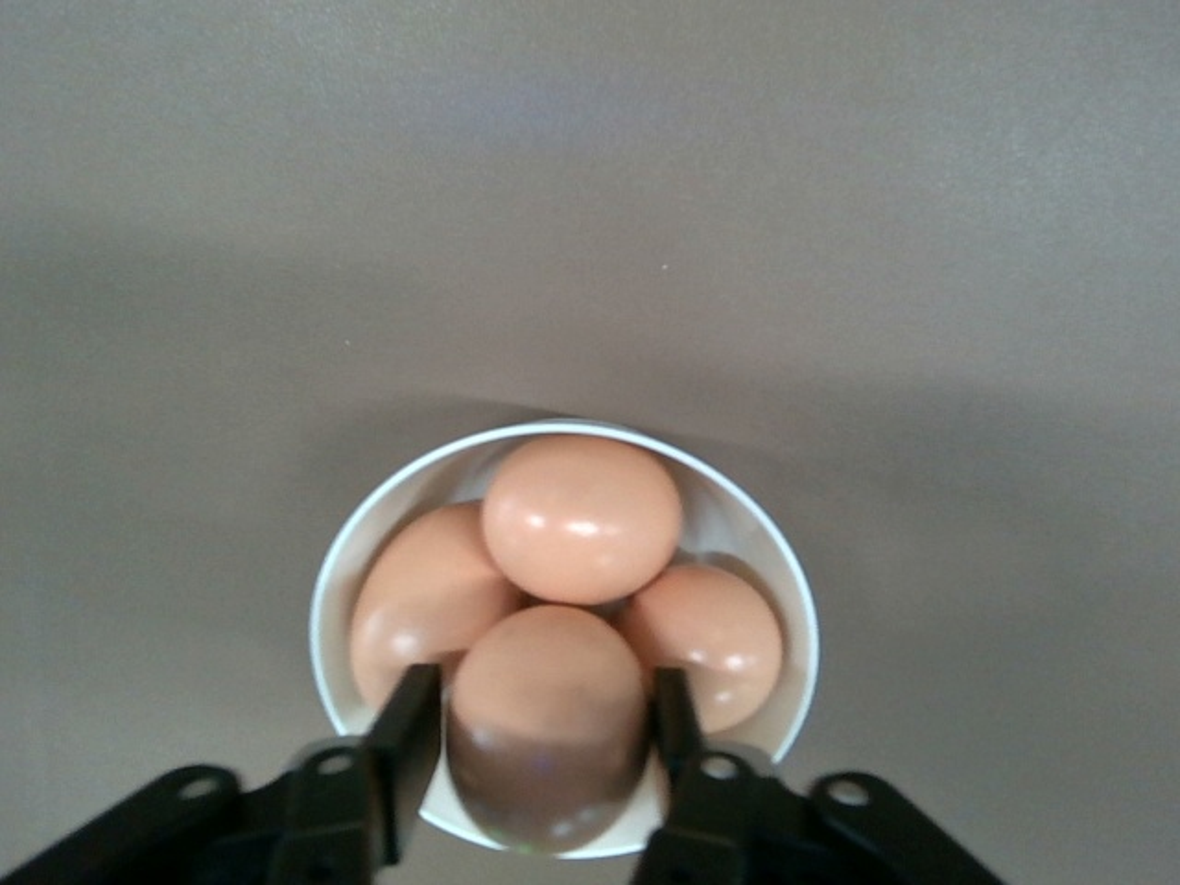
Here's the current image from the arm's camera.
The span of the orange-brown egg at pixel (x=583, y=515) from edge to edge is 0.045 m.
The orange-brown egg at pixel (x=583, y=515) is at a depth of 0.155 m.
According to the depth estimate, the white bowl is 0.182 m from the camera.
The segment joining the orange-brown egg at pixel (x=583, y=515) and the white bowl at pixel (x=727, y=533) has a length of 0.046 m.
